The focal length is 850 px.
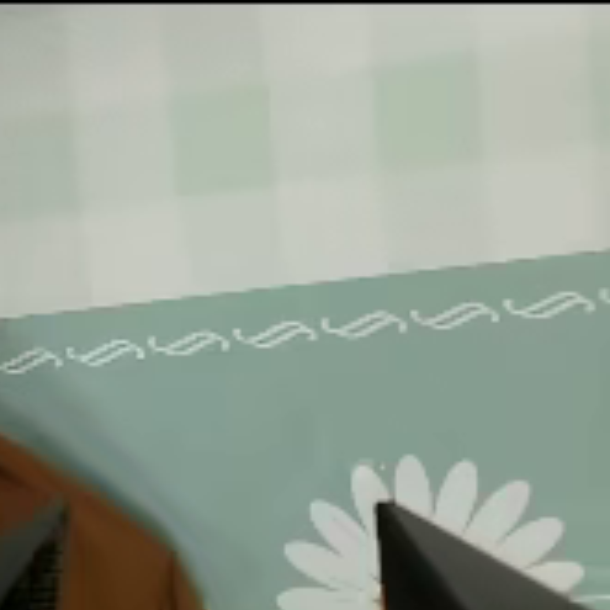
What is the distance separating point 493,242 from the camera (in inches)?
13.55

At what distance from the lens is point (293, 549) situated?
0.34 m

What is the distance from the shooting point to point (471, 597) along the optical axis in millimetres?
144

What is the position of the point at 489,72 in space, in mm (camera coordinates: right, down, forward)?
(70, -89, 344)

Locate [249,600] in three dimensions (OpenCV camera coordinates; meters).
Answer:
(-0.022, 0.122, 0.342)

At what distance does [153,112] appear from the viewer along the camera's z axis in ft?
1.14

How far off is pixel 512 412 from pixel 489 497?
0.04 meters

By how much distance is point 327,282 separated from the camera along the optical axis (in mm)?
346

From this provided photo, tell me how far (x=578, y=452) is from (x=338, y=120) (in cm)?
16.1

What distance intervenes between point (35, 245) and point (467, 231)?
0.579 feet

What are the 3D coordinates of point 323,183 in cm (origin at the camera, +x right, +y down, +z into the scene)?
(0.7, -4.9, 34.6)

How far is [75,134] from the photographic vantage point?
13.70 inches

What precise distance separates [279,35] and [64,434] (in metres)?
0.18

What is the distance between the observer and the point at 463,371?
34.3 cm

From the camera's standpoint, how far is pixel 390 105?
345 mm

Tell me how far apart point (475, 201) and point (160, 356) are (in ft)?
0.46

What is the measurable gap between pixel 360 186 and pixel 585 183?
0.09 m

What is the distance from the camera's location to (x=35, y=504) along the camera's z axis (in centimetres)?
34.6
